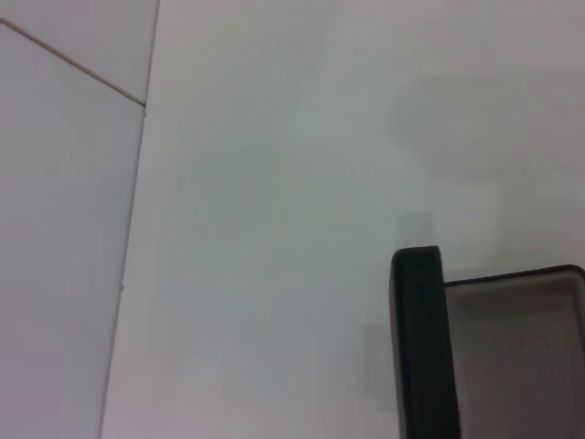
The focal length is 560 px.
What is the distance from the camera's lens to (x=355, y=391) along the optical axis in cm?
27.4

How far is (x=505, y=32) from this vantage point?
283mm

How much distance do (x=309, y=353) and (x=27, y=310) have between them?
16.6 centimetres

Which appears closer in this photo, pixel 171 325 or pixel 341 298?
pixel 341 298

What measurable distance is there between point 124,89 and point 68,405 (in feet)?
0.715

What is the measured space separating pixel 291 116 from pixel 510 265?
16.3 cm

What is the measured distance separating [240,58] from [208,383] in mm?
219

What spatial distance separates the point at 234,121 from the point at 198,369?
6.43 inches

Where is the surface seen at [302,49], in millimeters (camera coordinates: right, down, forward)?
(10, -111, 360)

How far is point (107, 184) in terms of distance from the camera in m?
0.382

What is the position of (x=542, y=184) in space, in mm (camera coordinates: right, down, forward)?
(115, -17, 252)

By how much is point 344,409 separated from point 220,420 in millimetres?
78

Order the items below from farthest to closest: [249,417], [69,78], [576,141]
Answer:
[69,78] → [249,417] → [576,141]

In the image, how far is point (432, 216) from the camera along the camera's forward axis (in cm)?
27.7

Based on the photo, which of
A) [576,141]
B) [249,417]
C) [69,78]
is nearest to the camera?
[576,141]

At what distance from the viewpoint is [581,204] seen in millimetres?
240

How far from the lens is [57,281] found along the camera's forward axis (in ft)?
1.125

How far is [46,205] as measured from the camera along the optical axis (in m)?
0.342

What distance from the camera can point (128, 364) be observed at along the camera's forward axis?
36.6 centimetres

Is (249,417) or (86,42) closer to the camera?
(249,417)

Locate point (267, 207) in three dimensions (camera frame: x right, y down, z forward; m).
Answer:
(-0.012, -0.009, 0.339)

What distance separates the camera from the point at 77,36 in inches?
14.79
